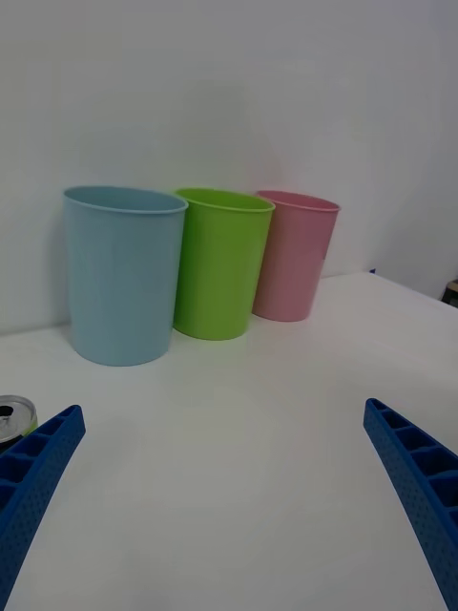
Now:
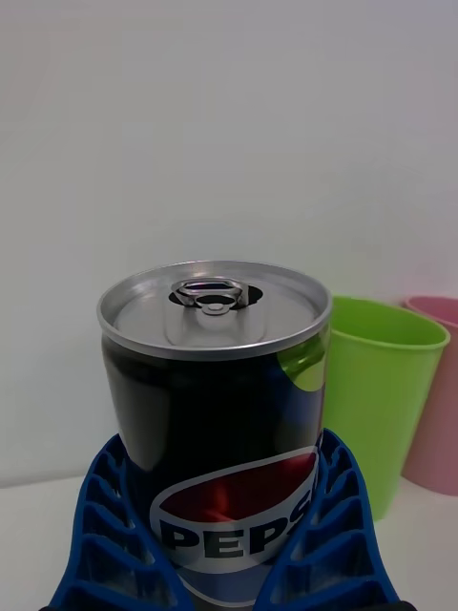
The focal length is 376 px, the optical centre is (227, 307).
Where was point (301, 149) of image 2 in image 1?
[170, 66]
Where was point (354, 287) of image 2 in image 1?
[217, 181]
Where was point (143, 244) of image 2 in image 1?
[50, 138]
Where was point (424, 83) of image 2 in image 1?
[259, 19]
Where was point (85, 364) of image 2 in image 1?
[11, 238]
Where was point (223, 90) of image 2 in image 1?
[105, 9]
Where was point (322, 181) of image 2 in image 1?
[187, 94]
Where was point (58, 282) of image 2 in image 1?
out of view
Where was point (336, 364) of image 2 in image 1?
[202, 225]
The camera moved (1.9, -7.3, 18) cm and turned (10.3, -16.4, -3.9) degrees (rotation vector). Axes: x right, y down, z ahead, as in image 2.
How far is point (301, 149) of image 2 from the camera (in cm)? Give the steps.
Match in image 1: (170, 66)
Lens distortion: small
Without the rotation = (170, 66) rotated by (-10.3, 16.4, 3.9) degrees = (292, 152)
Disparity in x = 292 - 301 = -9 px, too small to triangulate
Depth by eye ≈ 41.9 cm
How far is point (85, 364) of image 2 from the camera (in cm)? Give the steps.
Match in image 1: (11, 238)
Lens distortion: small
Without the rotation = (11, 238) rotated by (-10.3, 16.4, 3.9) degrees = (142, 301)
Disparity in y = 301 - 364 = -63 px
Pixels from centre = 301 - 307 = -6 px
Depth = (focal length · move down - pixels from centre · move ahead) / disparity = (376 · (-7.3) - (-6) · 18) / (-63) = (-2744.8 - (-108)) / (-63) = -2636.8 / (-63) = 41.9 cm
